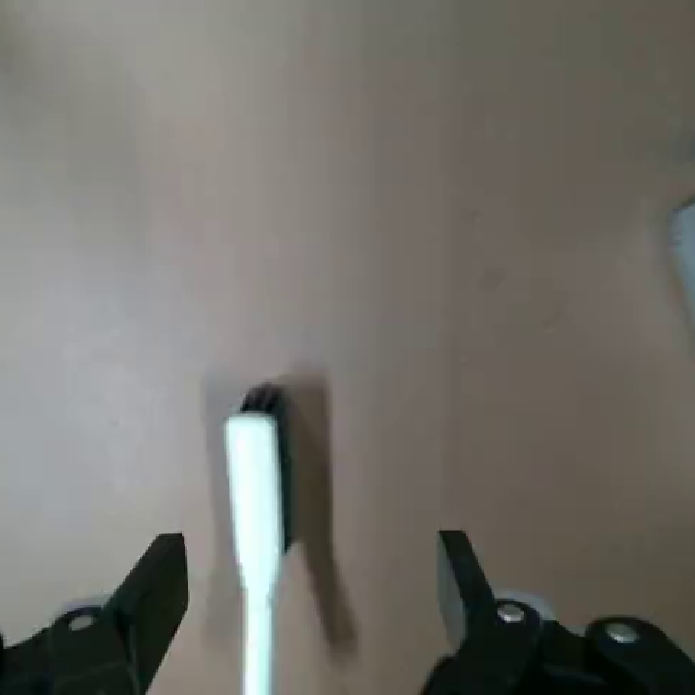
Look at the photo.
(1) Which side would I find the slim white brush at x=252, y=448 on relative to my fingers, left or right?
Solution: left
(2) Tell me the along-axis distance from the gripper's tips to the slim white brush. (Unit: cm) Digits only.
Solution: 26.2
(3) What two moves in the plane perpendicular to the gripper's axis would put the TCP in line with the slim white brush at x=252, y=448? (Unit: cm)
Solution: left 6.3, down 5.0
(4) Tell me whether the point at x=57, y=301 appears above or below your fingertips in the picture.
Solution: above
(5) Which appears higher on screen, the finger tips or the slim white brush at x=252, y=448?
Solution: the slim white brush at x=252, y=448
